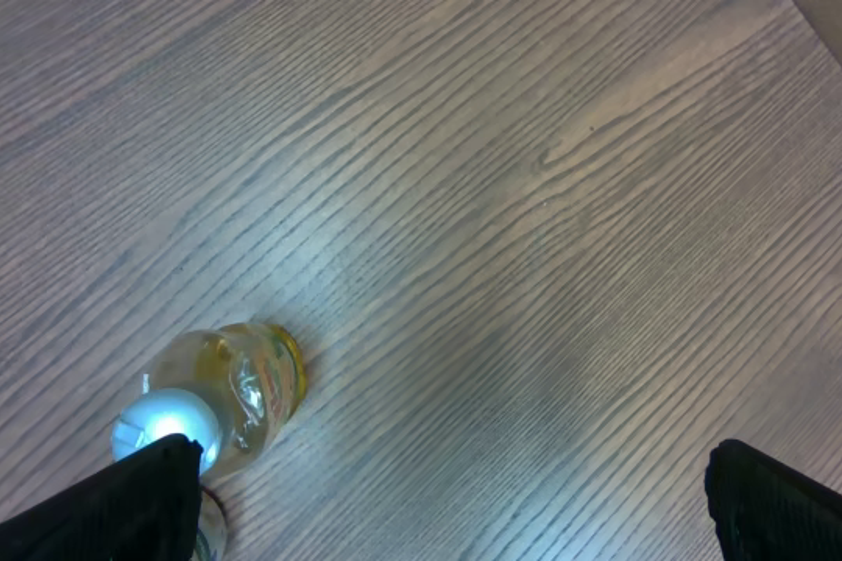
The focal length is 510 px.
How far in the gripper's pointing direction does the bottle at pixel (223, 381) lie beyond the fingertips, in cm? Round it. 8 centimeters
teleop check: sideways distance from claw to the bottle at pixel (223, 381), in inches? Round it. left 4 inches
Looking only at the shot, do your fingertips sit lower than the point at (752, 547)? no
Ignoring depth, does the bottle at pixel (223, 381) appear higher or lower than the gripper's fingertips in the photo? higher
